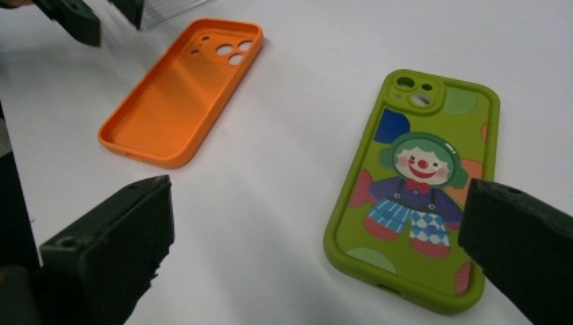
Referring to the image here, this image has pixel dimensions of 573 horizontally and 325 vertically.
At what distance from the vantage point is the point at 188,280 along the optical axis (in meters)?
0.159

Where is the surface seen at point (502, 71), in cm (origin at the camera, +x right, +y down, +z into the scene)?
(16.3, -6.9, 22.0)

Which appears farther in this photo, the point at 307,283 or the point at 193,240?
the point at 193,240

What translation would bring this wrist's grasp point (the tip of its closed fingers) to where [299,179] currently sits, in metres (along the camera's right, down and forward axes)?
(0.000, 0.004, 0.074)

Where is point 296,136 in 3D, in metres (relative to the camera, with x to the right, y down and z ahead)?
(0.007, -0.018, 0.206)

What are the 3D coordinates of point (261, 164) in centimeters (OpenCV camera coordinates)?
(-1.6, 0.1, 19.6)

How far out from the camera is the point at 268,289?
0.498 ft

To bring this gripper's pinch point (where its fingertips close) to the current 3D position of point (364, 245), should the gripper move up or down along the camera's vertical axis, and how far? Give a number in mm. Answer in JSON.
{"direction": "down", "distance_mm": 36}

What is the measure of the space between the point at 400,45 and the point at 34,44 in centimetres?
37.7

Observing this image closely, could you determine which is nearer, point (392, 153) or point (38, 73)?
point (392, 153)

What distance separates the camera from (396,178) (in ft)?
0.551

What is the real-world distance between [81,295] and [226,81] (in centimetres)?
21.0

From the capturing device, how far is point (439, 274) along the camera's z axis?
13.8cm

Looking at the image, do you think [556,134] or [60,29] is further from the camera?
[60,29]

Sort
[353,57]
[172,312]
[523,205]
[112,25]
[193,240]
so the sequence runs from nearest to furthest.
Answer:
[523,205] < [172,312] < [193,240] < [353,57] < [112,25]

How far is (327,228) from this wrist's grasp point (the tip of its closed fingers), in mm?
55

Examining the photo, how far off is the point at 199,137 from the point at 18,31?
305 mm

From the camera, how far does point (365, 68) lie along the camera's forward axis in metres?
0.237

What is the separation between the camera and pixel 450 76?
0.222 meters

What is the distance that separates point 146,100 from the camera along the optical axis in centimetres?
24.1

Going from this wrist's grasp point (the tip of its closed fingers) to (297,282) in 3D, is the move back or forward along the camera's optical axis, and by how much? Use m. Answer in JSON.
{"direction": "forward", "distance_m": 0.040}

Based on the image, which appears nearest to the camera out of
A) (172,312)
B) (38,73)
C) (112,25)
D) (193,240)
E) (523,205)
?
(523,205)

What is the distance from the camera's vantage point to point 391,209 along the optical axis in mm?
158

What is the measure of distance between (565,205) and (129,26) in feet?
1.296

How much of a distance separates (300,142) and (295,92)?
50 millimetres

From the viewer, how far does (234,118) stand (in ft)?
0.728

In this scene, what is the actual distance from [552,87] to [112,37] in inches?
15.40
